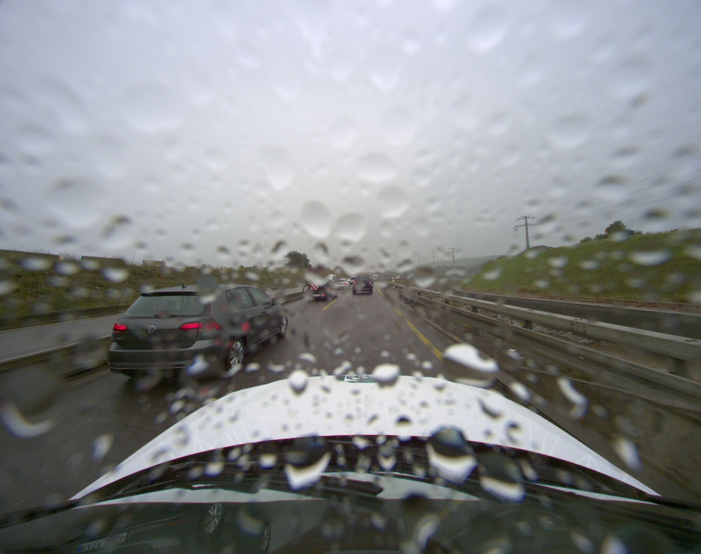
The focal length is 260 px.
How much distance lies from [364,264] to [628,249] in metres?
20.6

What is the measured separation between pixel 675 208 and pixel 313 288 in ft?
51.3

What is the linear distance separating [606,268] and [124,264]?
99.3 feet

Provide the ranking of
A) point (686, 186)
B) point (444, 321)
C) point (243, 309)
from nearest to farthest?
point (686, 186) → point (243, 309) → point (444, 321)

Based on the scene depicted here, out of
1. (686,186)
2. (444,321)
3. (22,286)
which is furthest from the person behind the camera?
(22,286)

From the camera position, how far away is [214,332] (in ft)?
11.2

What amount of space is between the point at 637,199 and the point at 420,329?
591 cm

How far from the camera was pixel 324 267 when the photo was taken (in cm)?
1672

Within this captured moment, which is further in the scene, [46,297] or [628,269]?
[46,297]

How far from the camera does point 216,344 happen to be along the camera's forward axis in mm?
3637

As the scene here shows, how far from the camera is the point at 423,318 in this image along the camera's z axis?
29.3ft

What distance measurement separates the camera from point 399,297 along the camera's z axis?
60.0ft

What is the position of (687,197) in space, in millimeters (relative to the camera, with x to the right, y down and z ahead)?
(2285, -528, 1802)

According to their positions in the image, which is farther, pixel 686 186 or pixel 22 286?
pixel 22 286

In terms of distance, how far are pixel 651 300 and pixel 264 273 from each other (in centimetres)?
6091

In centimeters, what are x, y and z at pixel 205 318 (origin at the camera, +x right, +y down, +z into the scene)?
(-198, 56, 346)

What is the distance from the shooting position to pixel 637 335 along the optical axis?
1998 millimetres

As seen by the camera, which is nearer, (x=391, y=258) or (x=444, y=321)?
(x=444, y=321)

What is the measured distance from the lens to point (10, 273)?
49.1 feet

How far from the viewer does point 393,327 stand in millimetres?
7851

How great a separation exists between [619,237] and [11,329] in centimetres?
1570

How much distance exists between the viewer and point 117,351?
311 centimetres

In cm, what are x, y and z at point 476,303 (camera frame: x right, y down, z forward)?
(274, 63, 596)
